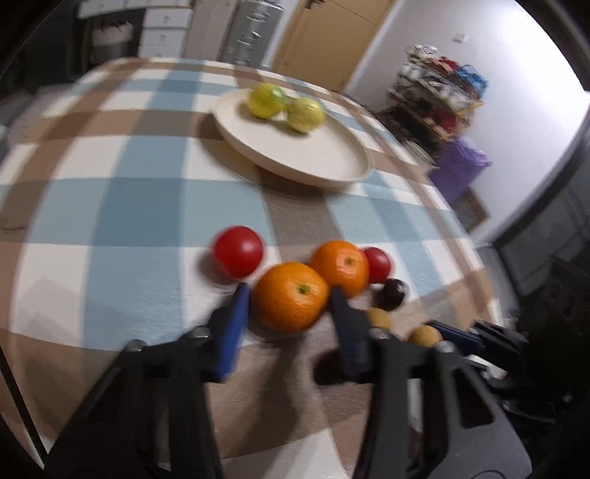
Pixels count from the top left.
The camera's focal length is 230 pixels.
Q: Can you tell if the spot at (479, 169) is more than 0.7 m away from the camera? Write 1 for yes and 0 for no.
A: 1
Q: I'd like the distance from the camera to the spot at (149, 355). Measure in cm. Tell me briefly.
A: Seen from the camera, the spot at (149, 355) lies at a depth of 6.1 cm.
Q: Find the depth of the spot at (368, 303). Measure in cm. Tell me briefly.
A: In this image, the depth of the spot at (368, 303) is roughly 16.5 cm.
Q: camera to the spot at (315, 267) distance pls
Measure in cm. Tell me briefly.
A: The spot at (315, 267) sits 14.2 cm from the camera.
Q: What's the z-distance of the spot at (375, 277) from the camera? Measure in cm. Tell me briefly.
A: From the viewpoint of this photo, the spot at (375, 277) is 16.3 cm away.
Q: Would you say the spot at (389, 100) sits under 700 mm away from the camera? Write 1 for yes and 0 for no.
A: 0
